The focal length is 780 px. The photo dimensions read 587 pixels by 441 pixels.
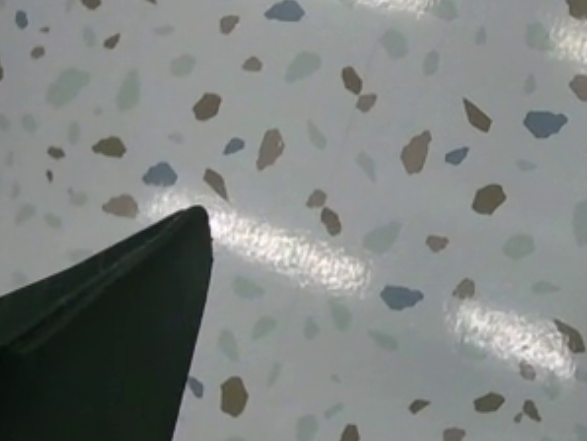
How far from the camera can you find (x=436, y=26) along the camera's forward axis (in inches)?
13.51

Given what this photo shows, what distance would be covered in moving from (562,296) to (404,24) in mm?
142

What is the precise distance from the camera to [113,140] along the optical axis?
0.411 metres

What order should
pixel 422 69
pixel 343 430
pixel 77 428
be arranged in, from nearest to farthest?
pixel 77 428 → pixel 422 69 → pixel 343 430

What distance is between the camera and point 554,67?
1.062 feet

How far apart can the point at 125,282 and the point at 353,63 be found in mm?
262

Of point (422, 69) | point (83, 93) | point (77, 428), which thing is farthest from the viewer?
point (83, 93)

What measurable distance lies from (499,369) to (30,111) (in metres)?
0.271

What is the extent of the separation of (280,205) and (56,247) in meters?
0.125

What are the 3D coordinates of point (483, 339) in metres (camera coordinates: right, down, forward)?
(0.085, 0.053, 0.344)

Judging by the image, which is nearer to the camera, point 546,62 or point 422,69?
point 546,62

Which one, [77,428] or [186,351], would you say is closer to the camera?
[77,428]

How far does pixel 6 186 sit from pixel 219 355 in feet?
0.481

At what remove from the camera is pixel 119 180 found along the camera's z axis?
0.410 metres

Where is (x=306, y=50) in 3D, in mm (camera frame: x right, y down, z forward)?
(6, -81, 368)

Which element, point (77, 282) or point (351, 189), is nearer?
point (77, 282)

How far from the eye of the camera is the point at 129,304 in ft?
0.386

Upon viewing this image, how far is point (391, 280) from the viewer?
0.359 meters

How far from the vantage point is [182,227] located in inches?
5.50

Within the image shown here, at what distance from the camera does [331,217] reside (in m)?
0.368

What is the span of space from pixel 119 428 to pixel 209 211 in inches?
10.95

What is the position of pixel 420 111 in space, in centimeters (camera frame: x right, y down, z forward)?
(5.8, -5.0, 34.9)

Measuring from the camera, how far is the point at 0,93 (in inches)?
17.12
